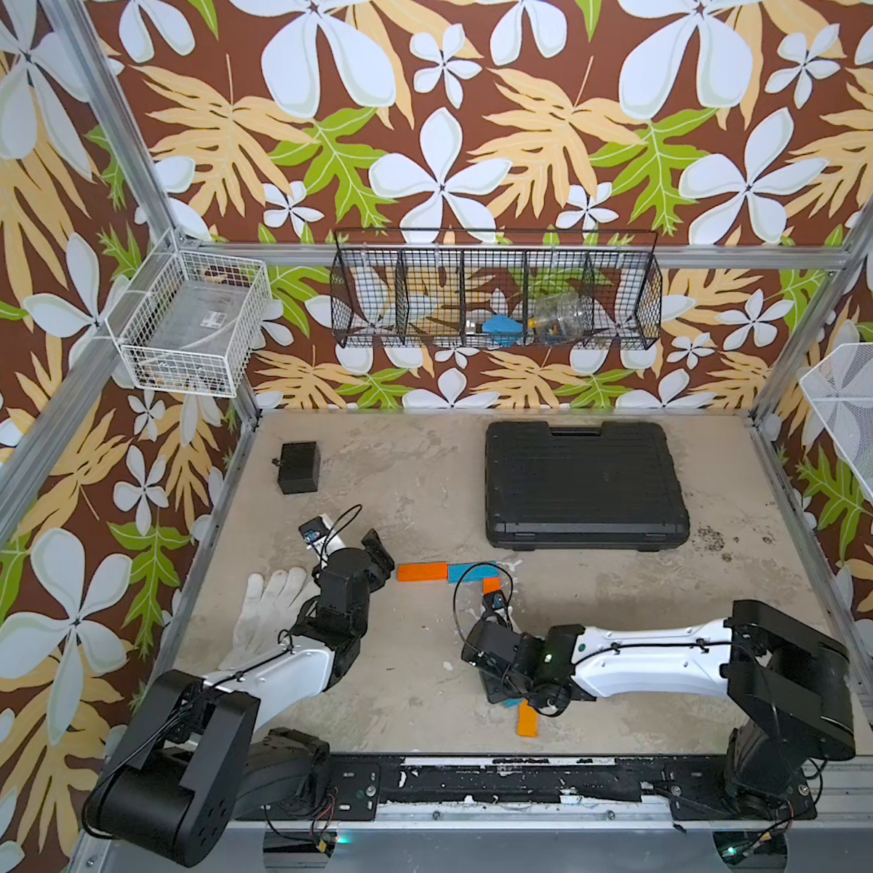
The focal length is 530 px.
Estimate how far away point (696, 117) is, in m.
0.80
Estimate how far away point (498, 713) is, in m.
0.82
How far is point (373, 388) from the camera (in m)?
1.22
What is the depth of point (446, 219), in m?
0.92
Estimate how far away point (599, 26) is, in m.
0.71
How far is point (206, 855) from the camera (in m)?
0.43
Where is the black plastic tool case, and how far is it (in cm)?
(612, 484), 100.8 cm
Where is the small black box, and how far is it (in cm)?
(298, 463), 108.7 cm
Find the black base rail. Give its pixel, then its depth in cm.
(691, 791), 75.3 cm
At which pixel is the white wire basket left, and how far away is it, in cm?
(186, 330), 86.1 cm
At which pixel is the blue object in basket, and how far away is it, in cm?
(503, 329), 96.4 cm
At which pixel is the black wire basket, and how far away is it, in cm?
(401, 287), 97.8 cm
